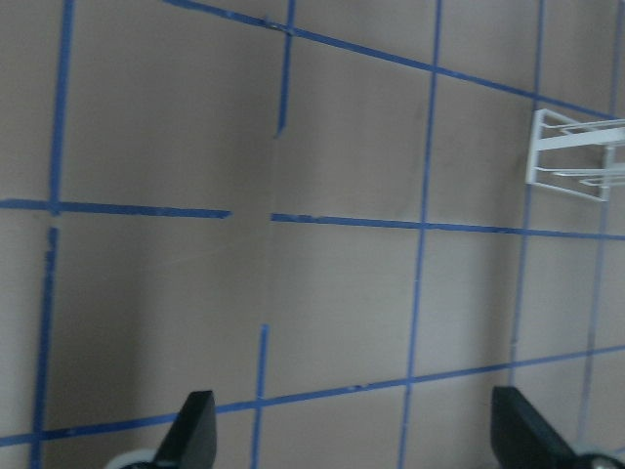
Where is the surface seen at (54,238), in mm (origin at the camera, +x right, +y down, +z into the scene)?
(-265, 3, 459)

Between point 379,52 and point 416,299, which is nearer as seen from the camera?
point 379,52

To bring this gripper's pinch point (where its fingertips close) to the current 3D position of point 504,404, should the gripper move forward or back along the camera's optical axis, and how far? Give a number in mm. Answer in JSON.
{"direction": "back", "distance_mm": 24}

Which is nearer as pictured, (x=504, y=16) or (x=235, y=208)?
(x=235, y=208)

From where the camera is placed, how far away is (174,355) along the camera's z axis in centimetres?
52.1

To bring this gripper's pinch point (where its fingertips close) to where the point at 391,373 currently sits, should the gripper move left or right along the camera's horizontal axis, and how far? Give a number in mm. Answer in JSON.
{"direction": "right", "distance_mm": 101}

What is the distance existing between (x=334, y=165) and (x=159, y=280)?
0.269 meters

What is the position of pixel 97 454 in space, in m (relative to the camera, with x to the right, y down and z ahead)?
(-0.235, 0.235, 0.486)

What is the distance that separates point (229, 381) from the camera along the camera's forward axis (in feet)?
1.818

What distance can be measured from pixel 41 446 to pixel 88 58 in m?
0.401

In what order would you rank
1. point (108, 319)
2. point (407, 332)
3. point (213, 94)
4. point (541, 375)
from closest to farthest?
point (108, 319)
point (213, 94)
point (407, 332)
point (541, 375)

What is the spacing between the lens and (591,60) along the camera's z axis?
2.864ft

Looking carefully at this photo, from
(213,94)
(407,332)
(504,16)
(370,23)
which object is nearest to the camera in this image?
(213,94)

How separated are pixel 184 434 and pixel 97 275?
0.411 metres

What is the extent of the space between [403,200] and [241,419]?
374 mm

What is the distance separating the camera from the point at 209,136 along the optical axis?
0.530 m

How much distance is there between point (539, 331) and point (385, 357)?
0.358m

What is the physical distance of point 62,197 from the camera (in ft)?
1.511

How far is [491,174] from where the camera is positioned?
29.77 inches

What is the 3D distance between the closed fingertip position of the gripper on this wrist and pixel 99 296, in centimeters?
40.2

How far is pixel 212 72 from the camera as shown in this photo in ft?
1.731

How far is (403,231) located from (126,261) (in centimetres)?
38.4

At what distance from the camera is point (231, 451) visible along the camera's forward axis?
561 millimetres

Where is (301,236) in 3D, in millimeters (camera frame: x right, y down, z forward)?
(-18, 1, 593)

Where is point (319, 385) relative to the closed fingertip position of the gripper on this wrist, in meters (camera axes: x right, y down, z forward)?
(-0.006, 0.146, 0.457)

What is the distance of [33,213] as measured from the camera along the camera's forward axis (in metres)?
0.449

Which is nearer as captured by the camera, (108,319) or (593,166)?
(108,319)
